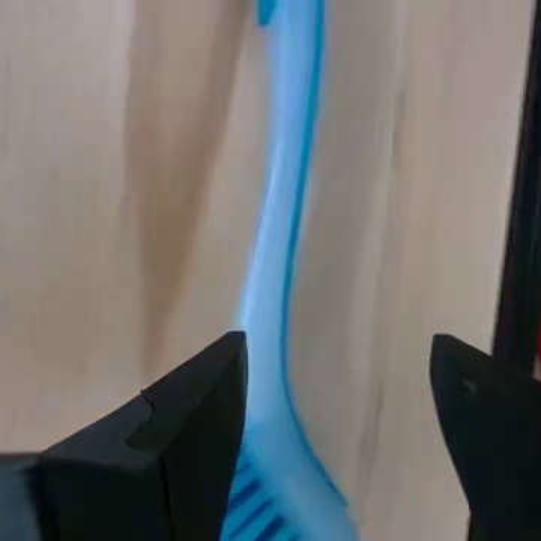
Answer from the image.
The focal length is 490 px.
The forward offset of the brush located at [278, 226] from the gripper's fingertips along the approach axis is 0.05 m.
Compared with the fingertips, the brush located at [278, 226] sits off to the side by 0.02 m left.
To point straight at the brush located at [278, 226], the robot's hand shifts in its camera picture up.
